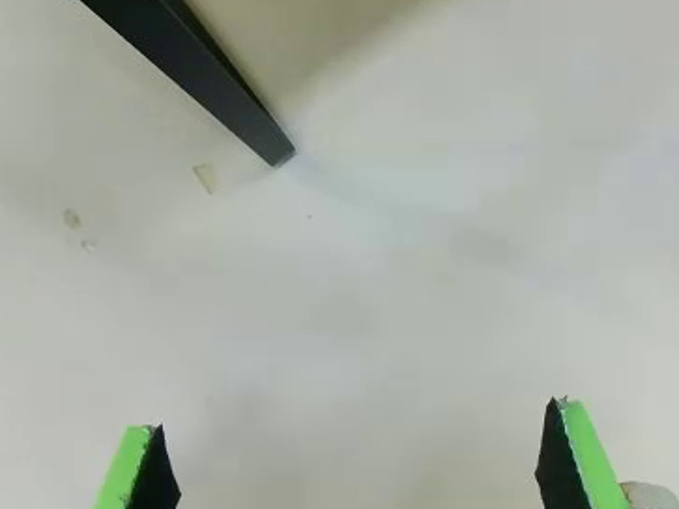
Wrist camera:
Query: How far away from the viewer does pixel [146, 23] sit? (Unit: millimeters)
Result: 131 mm
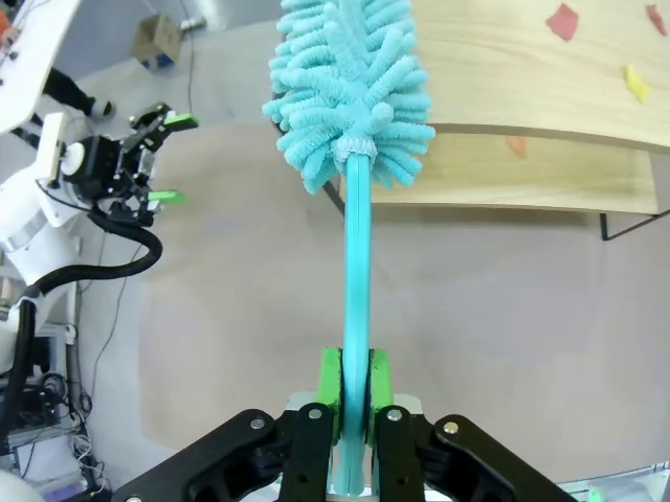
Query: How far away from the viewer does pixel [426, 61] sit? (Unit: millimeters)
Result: 220 mm
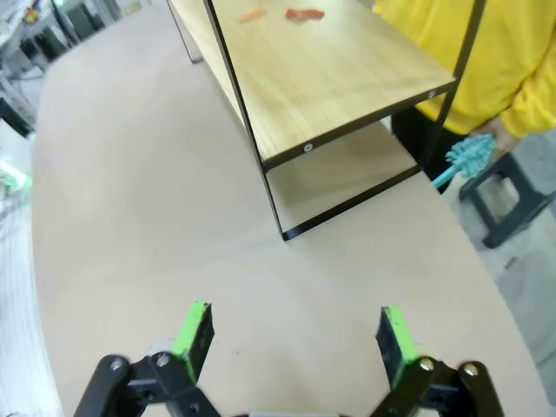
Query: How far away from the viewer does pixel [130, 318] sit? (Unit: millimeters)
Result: 382 mm
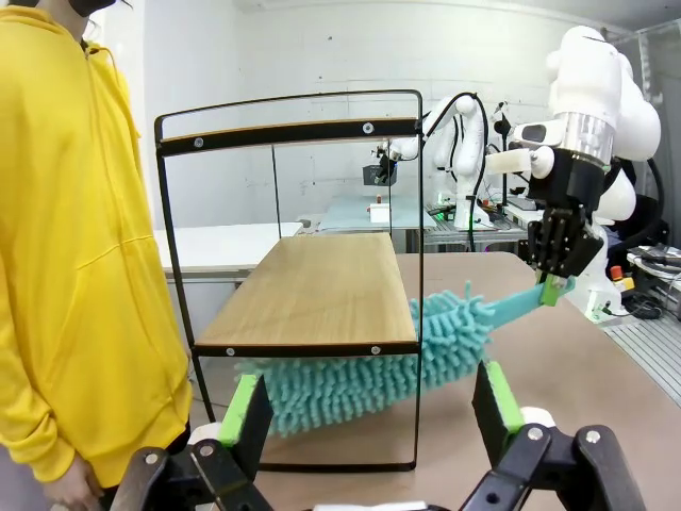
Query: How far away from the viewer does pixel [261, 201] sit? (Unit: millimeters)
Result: 3548 mm
